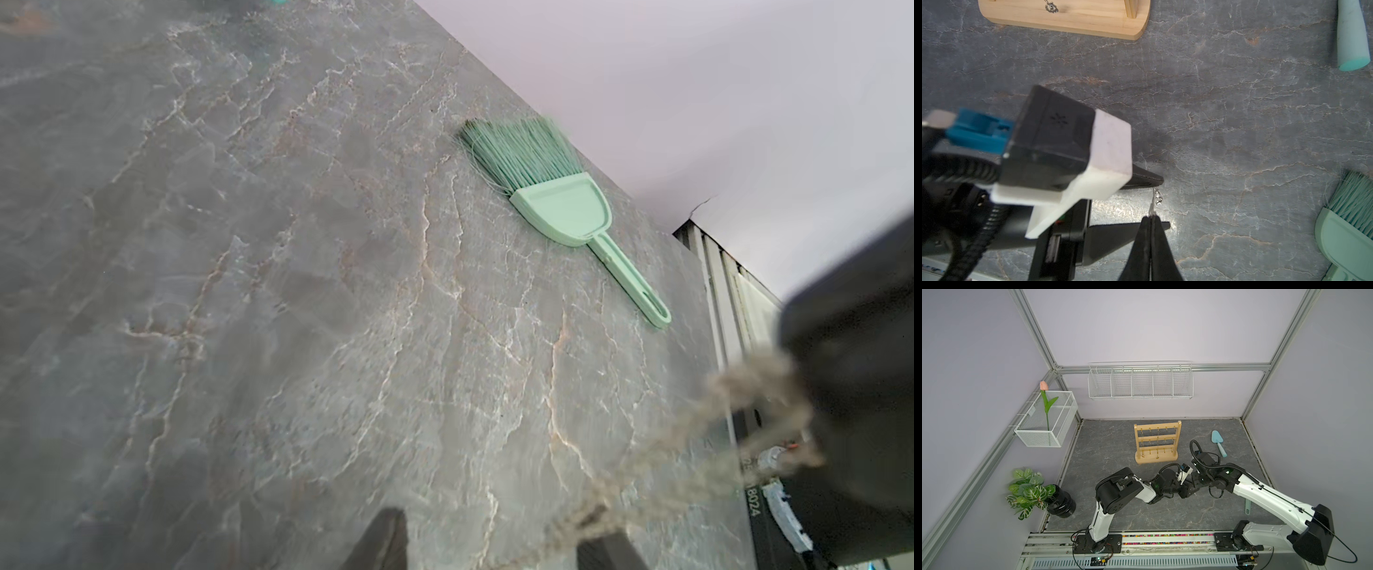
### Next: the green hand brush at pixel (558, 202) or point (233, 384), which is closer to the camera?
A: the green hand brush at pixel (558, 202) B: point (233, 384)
B

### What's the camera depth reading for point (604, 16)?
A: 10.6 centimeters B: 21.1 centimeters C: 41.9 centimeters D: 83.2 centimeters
C

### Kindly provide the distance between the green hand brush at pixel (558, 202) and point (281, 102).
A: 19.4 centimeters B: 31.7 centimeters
A

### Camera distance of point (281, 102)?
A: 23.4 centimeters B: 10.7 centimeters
A

